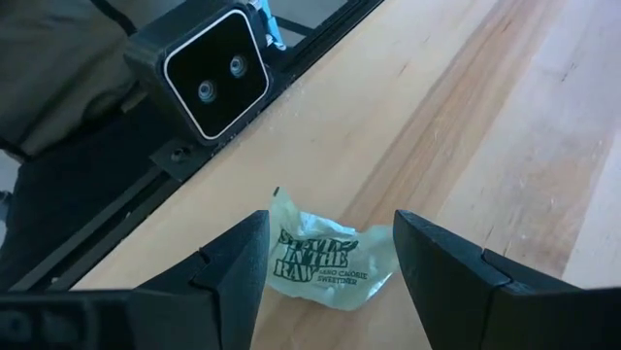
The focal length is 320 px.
Q1. the move, not forward, that aims the claw at the green-and-white packet (cm)? Return JSON. Count right and down as positive.
A1. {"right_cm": -0.5, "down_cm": 1.2}

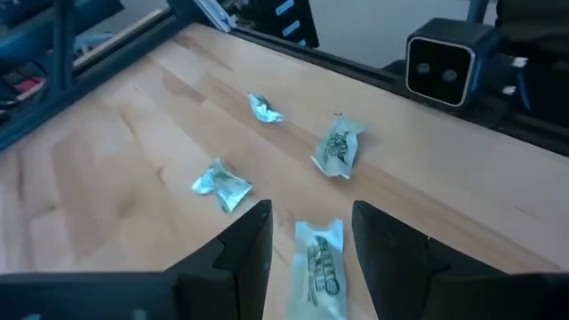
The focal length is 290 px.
Q2. the move, not forward, that aims the claw at the packet seen at (321, 261) (cm)? Return JSON. Use signs: + is right and down.
A2. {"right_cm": 0.9, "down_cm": 5.0}

